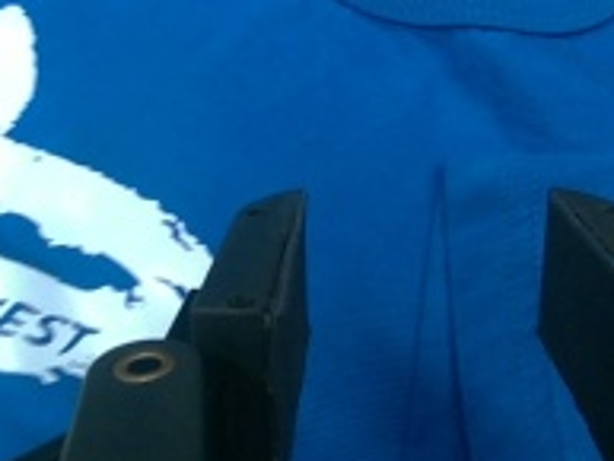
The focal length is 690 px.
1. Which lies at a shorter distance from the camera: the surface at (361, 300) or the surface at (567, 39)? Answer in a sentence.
Of the surface at (361, 300) and the surface at (567, 39), the camera is closer to the surface at (361, 300).
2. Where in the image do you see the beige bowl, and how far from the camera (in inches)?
I don't see a beige bowl.
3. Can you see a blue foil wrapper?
No.
